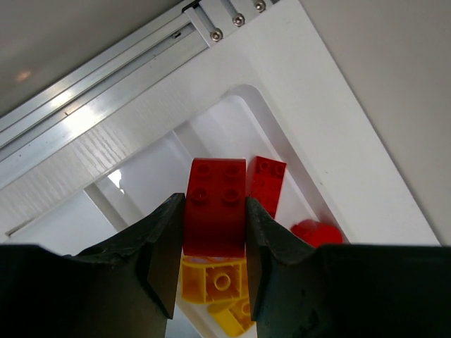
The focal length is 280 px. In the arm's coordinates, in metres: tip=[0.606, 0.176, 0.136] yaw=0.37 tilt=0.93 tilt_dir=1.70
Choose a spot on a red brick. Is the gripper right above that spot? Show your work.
Red brick: at (215, 211)
Where the gripper would land: (214, 202)
Error right in the picture ≈ -0.002 m
Error up in the picture ≈ -0.003 m
Picture right, in the arm's axes = (cos(yaw), sin(yaw)) = (cos(0.37), sin(0.37)) = (0.932, 0.362)
Picture up, in the arm's axes = (-sin(yaw), cos(yaw)) = (-0.362, 0.932)
Move = error right × picture right + error up × picture up = -0.002 × (0.932, 0.362) + (-0.003) × (-0.362, 0.932) = (-0.001, -0.004) m
Target = tip + move = (0.606, 0.176) + (-0.001, -0.004) = (0.605, 0.172) m
Distance to move = √((-0.001)² + (-0.004)²) = 0.004 m
Lined up (within 0.02 m)? 0.004 < 0.02, so yes
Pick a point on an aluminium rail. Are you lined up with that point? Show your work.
Aluminium rail: at (105, 77)
Where the gripper would land: (214, 202)
Error right in the picture ≈ -0.068 m
Error up in the picture ≈ 0.100 m
Picture right, in the arm's axes = (cos(yaw), sin(yaw)) = (cos(0.37), sin(0.37)) = (0.932, 0.362)
Picture up, in the arm's axes = (-sin(yaw), cos(yaw)) = (-0.362, 0.932)
Move = error right × picture right + error up × picture up = -0.068 × (0.932, 0.362) + 0.100 × (-0.362, 0.932) = (-0.100, 0.069) m
Target = tip + move = (0.606, 0.176) + (-0.100, 0.069) = (0.506, 0.245) m
Distance to move = √((-0.100)² + 0.069²) = 0.121 m
Lined up (within 0.02 m)? 0.121 ≥ 0.02, so no
